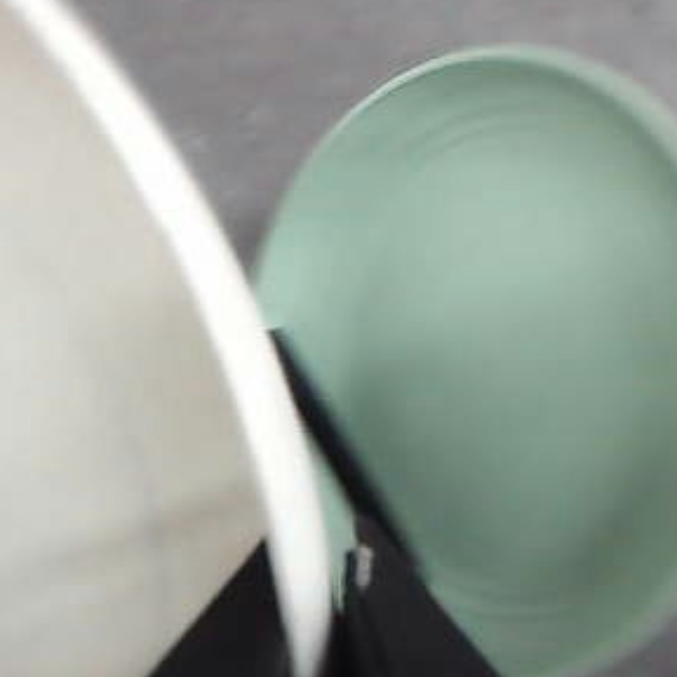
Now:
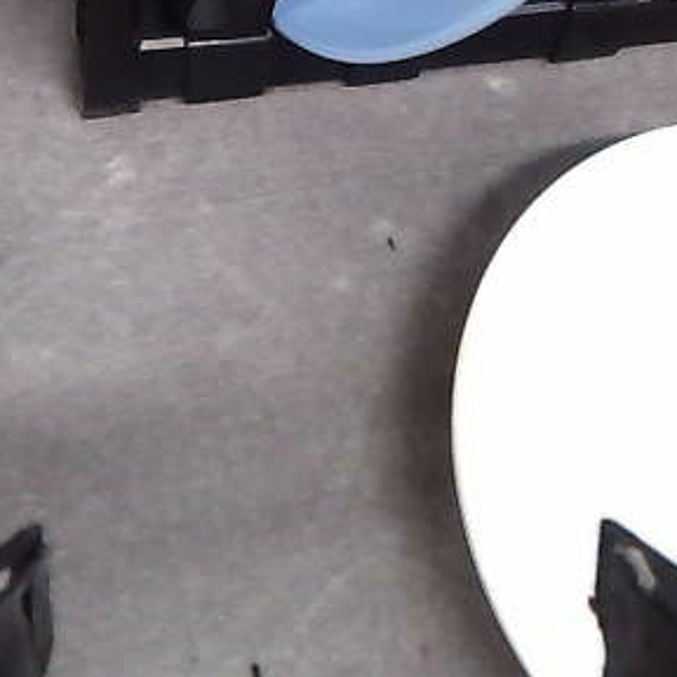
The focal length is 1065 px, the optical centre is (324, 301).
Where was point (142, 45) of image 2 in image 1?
out of view
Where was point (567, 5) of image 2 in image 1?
out of view
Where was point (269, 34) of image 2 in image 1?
out of view
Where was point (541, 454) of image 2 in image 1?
out of view
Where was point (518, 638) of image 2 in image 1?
out of view
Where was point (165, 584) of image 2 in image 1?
out of view
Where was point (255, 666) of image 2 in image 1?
out of view
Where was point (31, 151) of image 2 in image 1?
out of view
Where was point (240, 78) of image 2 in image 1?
out of view
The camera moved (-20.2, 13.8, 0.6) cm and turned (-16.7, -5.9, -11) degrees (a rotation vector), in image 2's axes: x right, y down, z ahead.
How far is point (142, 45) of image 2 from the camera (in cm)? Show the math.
Same point in image 1: out of view, so can't triangulate
Depth by eye ≈ 29.5 cm
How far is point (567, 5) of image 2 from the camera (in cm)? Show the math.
Same point in image 1: out of view, so can't triangulate
Depth by eye ≈ 33.0 cm
